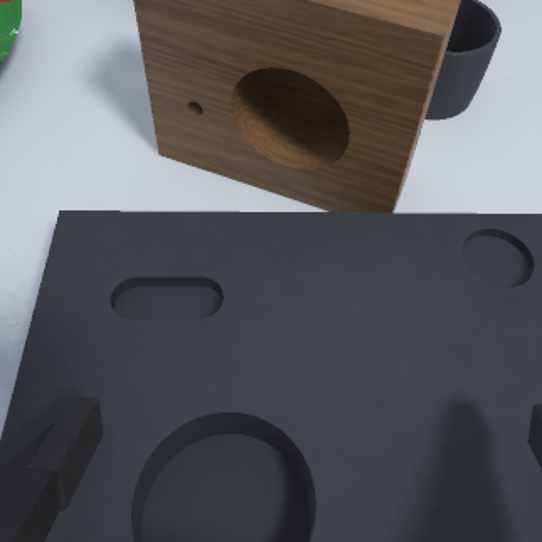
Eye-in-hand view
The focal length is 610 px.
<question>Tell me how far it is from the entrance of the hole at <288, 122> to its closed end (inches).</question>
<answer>About 1.1 inches</answer>
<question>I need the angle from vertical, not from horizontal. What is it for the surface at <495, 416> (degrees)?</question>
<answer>About 90°</answer>
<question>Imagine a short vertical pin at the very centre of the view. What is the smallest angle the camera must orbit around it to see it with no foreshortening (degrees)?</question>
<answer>About 57°</answer>
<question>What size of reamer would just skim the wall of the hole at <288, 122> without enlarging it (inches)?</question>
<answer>About 1.7 inches</answer>
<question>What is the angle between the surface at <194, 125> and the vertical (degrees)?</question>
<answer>About 0°</answer>
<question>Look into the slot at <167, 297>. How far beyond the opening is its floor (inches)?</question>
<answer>About 0.2 inches</answer>
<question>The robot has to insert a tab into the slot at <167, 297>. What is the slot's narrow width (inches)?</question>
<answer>About 0.6 inches</answer>
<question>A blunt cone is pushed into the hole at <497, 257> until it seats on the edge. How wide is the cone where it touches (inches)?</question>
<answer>About 0.9 inches</answer>
